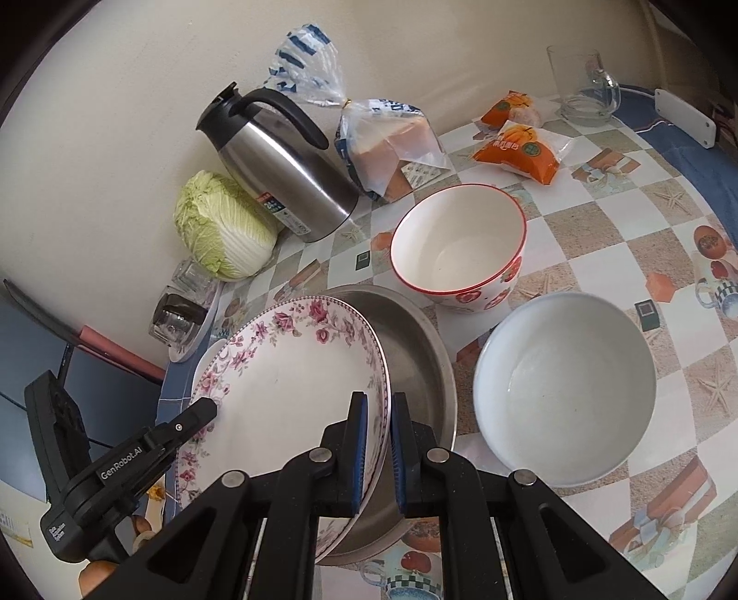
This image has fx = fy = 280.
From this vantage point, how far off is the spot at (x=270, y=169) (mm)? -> 328 mm.
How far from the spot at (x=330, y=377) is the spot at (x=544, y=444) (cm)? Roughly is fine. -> 15 cm.
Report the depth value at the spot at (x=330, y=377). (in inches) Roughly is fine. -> 7 in.
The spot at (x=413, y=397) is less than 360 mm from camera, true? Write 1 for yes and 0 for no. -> 1
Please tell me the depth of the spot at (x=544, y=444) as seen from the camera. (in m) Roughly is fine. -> 0.15 m.
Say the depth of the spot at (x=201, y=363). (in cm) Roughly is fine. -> 36 cm.
